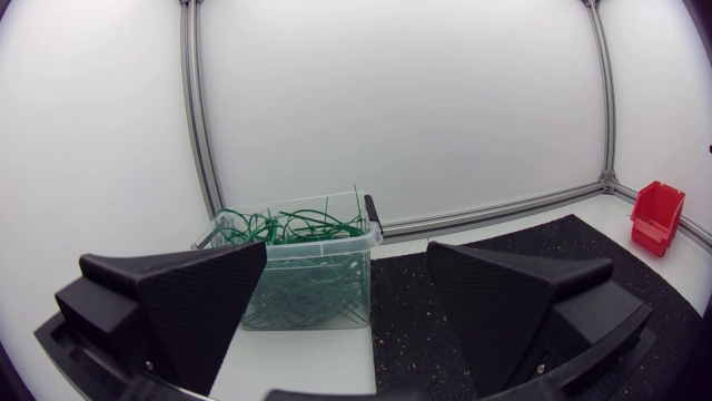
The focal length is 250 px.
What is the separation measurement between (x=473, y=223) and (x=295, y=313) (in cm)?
49.1

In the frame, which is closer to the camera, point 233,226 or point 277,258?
point 277,258

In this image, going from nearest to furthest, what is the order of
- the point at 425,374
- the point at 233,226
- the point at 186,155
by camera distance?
1. the point at 425,374
2. the point at 233,226
3. the point at 186,155

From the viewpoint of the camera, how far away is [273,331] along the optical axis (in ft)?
1.173

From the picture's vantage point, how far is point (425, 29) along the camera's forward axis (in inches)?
20.29

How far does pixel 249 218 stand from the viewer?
0.451 metres

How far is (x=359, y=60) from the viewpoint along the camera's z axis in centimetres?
54.2

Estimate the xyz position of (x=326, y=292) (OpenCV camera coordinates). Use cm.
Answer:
(-2.6, 15.2, 32.4)

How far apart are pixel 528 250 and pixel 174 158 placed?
31.89 inches

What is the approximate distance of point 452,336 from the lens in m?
0.284

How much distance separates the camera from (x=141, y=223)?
353 millimetres

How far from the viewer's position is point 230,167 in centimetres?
61.3

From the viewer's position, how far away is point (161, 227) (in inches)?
16.15

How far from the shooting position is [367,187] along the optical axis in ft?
2.040

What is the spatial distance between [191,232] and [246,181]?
19.6 cm

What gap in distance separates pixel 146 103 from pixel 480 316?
1.932 feet

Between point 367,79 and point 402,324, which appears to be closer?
point 402,324

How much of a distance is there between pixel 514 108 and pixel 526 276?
69.4 centimetres

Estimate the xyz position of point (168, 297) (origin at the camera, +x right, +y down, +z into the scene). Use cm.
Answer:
(-4.5, 3.0, 4.7)

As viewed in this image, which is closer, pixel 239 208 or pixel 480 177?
pixel 239 208

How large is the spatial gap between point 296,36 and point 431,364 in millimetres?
685

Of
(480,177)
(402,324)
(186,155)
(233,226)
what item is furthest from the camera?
(480,177)

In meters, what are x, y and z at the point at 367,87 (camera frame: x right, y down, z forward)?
(0.052, -0.219, 0.559)
